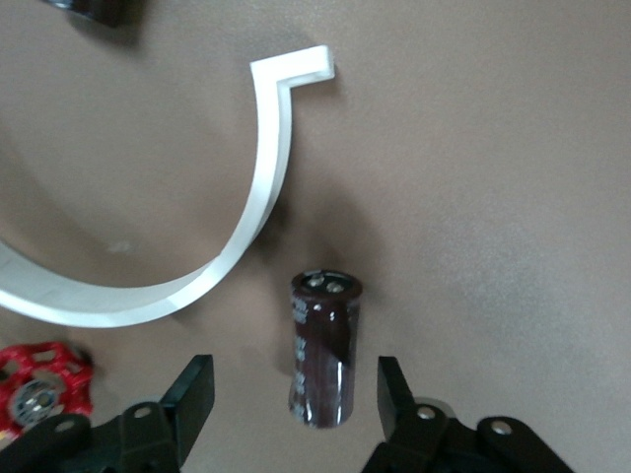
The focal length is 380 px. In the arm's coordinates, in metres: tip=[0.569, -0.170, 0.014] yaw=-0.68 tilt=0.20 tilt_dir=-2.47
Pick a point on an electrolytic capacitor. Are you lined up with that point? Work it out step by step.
Electrolytic capacitor: pixel (324, 347)
Spot straight below the gripper: (294, 385)
Gap right in the image ~ 0.014 m
Gap up in the image ~ 0.024 m
Image right, in the arm's axes = (cos(yaw), sin(yaw)) = (cos(-0.68), sin(-0.68)) = (0.778, -0.629)
Image up, in the arm's axes = (-sin(yaw), cos(yaw)) = (0.629, 0.778)
Move = gap right * image right + gap up * image up = 0.014 * (0.778, -0.629) + 0.024 * (0.629, 0.778) = (0.026, 0.010) m
Goal = tip + move = (0.569, -0.170) + (0.026, 0.010) = (0.595, -0.160) m
Distance to move = sqrt(0.026**2 + 0.010**2) = 0.028 m
Lined up (within 0.02 m)? 0.028 >= 0.02, so no
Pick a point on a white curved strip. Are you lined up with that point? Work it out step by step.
White curved strip: pixel (247, 218)
Spot straight below the gripper: (294, 385)
Gap right in the image ~ -0.013 m
Gap up in the image ~ 0.075 m
Image right, in the arm's axes = (cos(yaw), sin(yaw)) = (cos(-0.68), sin(-0.68)) = (0.778, -0.629)
Image up, in the arm's axes = (-sin(yaw), cos(yaw)) = (0.629, 0.778)
Move = gap right * image right + gap up * image up = -0.013 * (0.778, -0.629) + 0.075 * (0.629, 0.778) = (0.037, 0.067) m
Goal = tip + move = (0.569, -0.170) + (0.037, 0.067) = (0.606, -0.103) m
Distance to move = sqrt(0.037**2 + 0.067**2) = 0.077 m
Lined up (within 0.02 m)? 0.077 >= 0.02, so no
